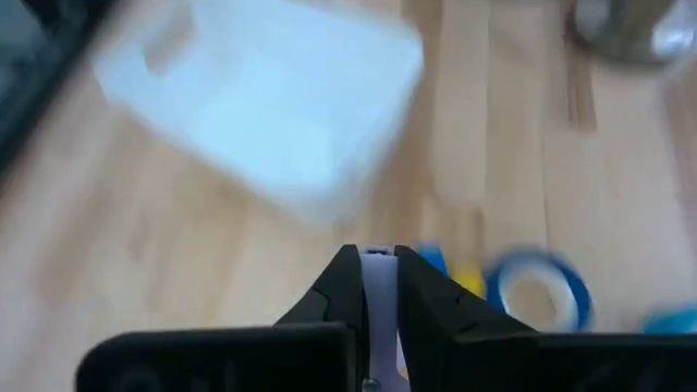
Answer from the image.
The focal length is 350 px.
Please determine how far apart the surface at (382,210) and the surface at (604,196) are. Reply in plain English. Somewhere around 16.4 cm.
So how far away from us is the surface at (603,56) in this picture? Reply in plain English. Depth: 30.3 cm.
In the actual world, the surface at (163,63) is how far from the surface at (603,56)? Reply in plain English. About 37.3 cm.
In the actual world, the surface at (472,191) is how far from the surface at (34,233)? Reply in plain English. My estimate is 34.9 cm.
